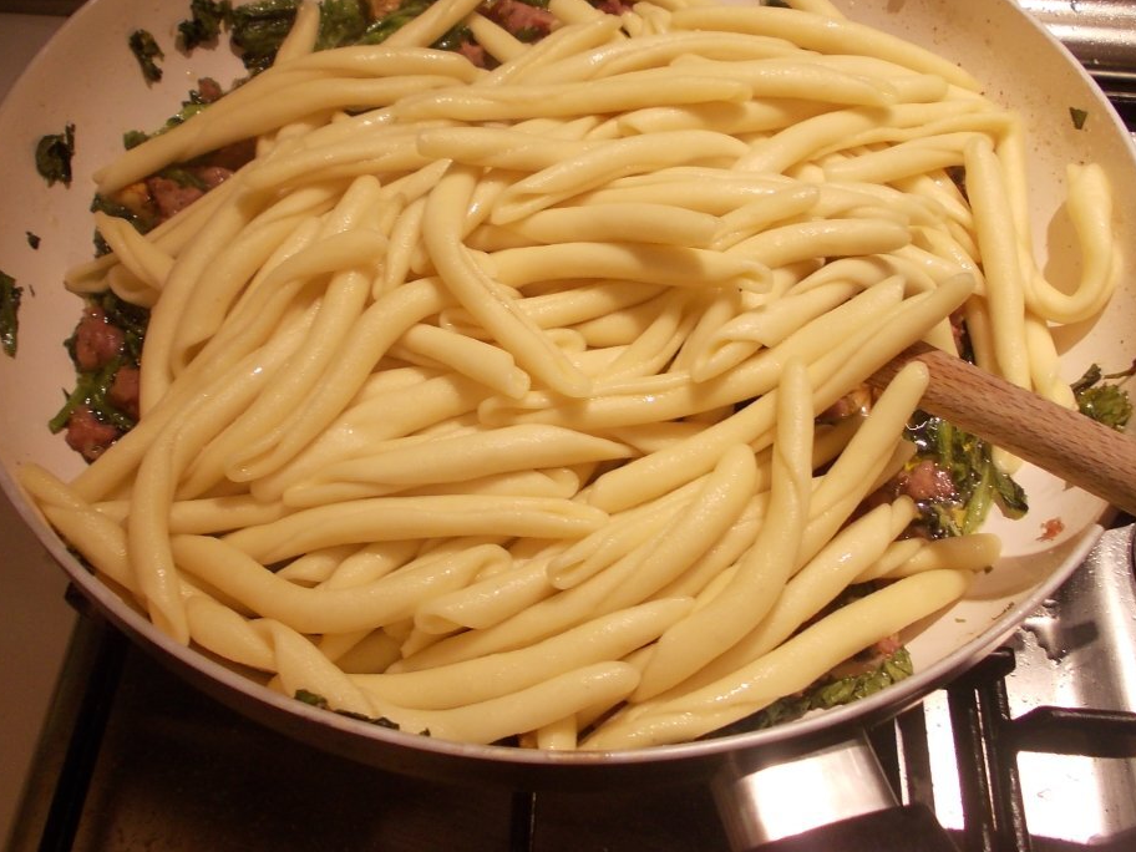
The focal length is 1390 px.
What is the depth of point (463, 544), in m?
0.303
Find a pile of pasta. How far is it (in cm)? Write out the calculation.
Position in the image: (566, 358)
Edges: (50, 522), (1104, 193)
Size in the image = sqrt((1104 - 50)^2 + (522 - 193)^2) = 1104 px
Real size ≈ 25.0 cm
Distance = focal length * real size / size in the image = 1390 * 25.0 / 1104 = 31.5 cm
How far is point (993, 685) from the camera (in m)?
0.325
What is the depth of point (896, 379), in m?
0.309
